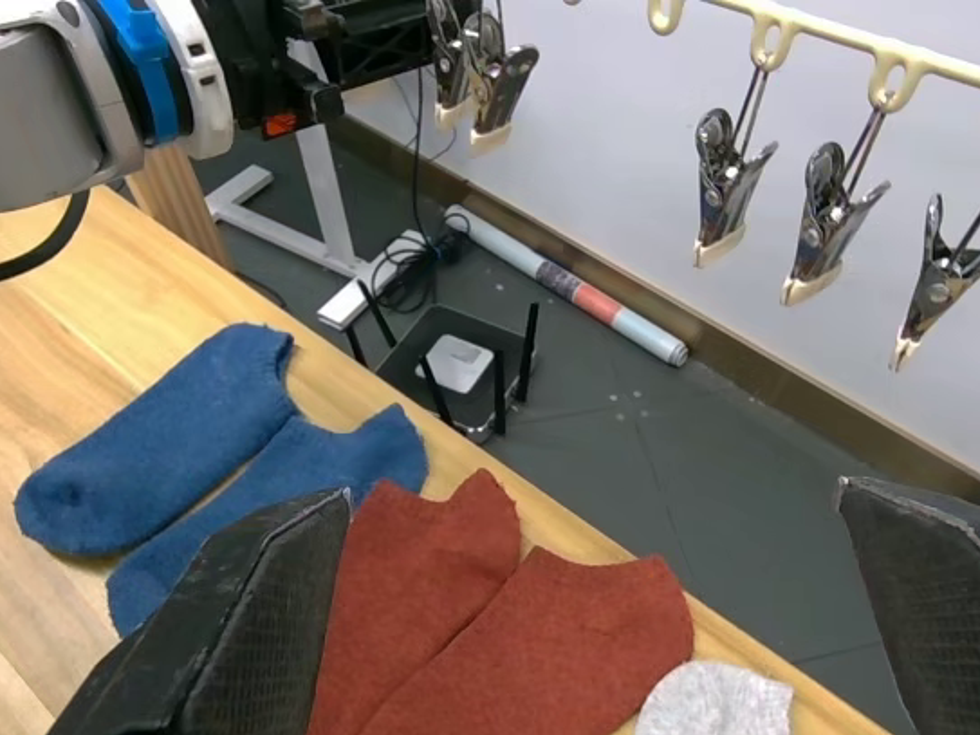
max dimension of the blue sock at <163, 452>	17 cm
the blue sock at <163, 452> camera range	40 cm
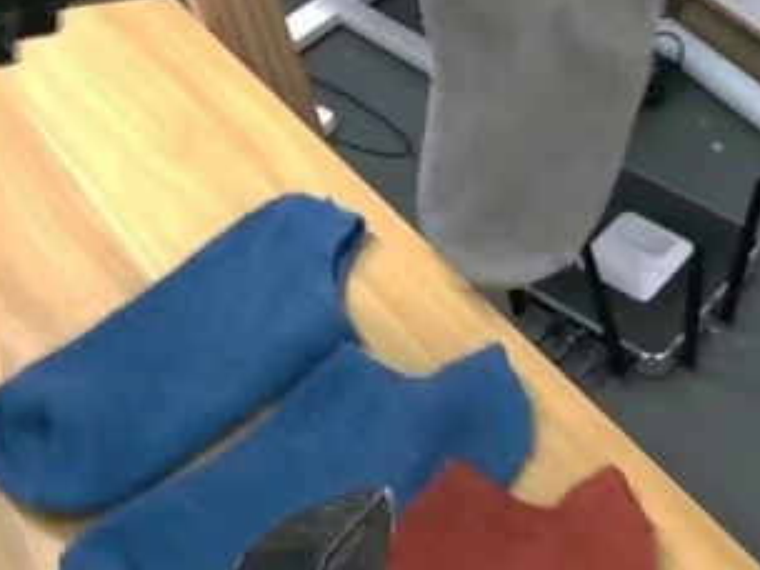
the blue sock at <101, 418> camera range	38 cm
